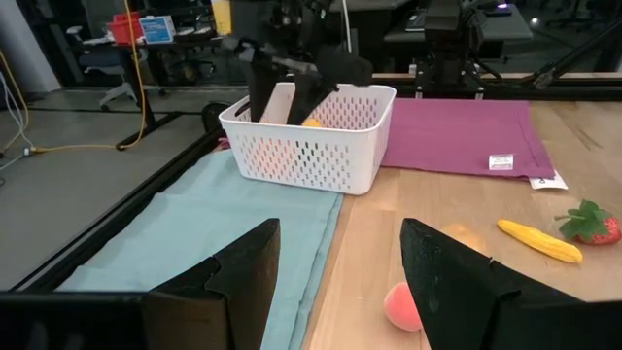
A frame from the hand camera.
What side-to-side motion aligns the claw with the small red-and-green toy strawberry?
right: 22.2cm
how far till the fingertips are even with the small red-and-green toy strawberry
13.6cm
